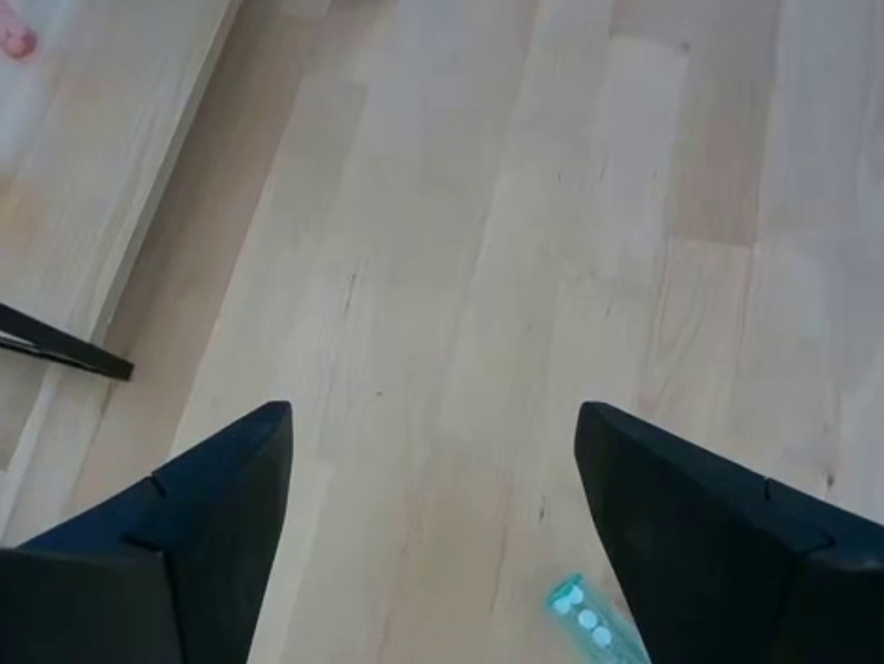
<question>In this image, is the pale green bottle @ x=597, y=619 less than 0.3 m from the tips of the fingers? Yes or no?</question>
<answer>Yes</answer>
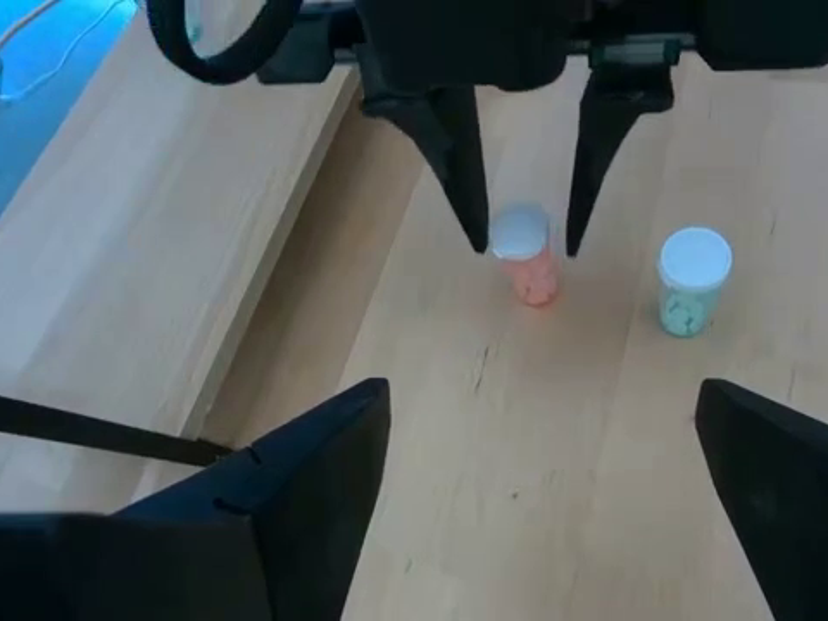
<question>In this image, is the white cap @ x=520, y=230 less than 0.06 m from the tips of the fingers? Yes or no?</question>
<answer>No</answer>
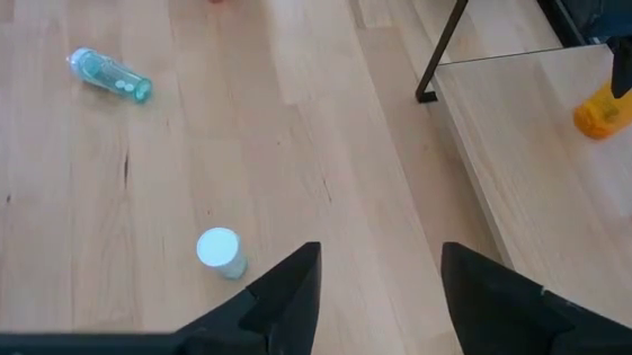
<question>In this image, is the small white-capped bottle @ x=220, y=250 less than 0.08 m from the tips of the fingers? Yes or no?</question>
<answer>No</answer>
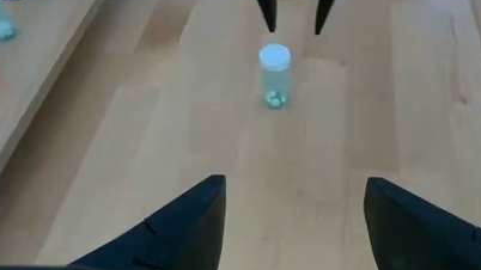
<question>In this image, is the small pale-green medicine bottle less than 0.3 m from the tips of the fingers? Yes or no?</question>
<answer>Yes</answer>
